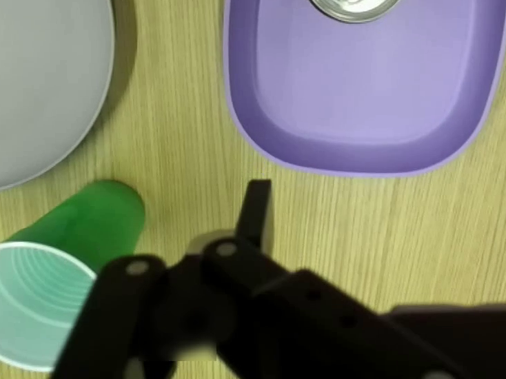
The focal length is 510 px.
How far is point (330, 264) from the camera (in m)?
0.42
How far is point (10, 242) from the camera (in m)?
0.29
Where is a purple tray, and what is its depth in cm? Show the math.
Location: (360, 98)
Edge pixels: (224, 25), (504, 46)
Apparent size = √((504 - 224)² + (46 - 25)²) = 281 px
Physical size ≈ 18.5 cm
Distance from the camera = focal length · physical size / apparent size = 510 · 18.5 / 281 = 33.6 cm
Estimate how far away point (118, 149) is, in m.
0.39
